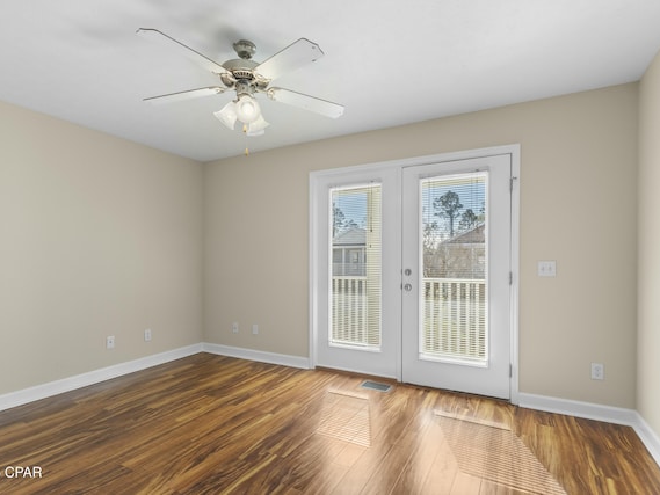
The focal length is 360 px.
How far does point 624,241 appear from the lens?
268 centimetres

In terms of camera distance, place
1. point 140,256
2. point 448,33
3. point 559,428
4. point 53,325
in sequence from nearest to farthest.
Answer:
point 448,33 → point 559,428 → point 53,325 → point 140,256

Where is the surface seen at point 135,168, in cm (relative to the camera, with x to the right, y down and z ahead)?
(-216, -87, 401)

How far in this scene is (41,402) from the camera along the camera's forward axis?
3068mm

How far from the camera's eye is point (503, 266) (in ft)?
10.1

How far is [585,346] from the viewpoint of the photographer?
2.79 metres

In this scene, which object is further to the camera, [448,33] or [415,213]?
[415,213]

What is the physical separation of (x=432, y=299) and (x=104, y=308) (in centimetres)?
328

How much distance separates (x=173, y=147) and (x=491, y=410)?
13.7 feet

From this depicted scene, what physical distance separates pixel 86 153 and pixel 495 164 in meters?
3.85

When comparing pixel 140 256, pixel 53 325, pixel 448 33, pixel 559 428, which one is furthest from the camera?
pixel 140 256

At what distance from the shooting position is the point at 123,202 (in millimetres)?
3901

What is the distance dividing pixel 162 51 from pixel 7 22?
0.77m

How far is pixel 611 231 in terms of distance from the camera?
107 inches

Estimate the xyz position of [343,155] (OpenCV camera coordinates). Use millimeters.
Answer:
(148, -977, 3867)

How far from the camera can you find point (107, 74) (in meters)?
2.54

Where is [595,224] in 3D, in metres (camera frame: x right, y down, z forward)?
(2.01, -0.18, 2.76)

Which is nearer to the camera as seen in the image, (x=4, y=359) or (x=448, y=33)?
(x=448, y=33)

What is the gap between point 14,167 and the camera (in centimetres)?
303

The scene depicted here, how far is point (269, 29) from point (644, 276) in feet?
9.57

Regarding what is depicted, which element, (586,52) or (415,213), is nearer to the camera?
(586,52)

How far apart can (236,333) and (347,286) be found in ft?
5.44

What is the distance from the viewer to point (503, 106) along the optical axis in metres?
3.09
